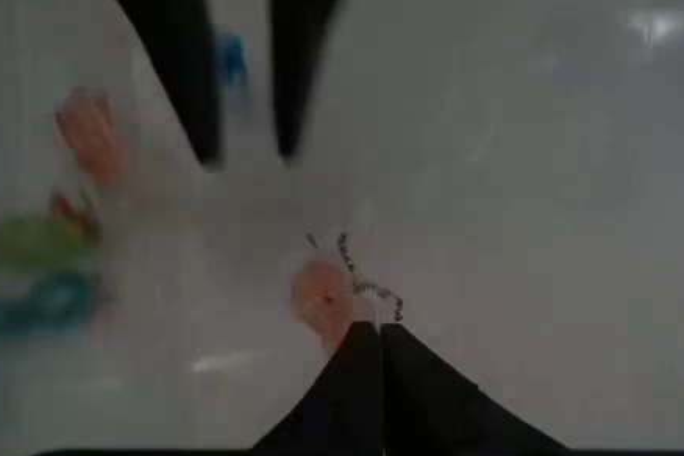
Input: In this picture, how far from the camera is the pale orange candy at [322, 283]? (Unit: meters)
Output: Somewhere near 0.237 m.
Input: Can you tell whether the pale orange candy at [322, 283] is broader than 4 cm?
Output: No
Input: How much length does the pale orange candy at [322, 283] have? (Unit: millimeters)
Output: Best guess, 40 mm.
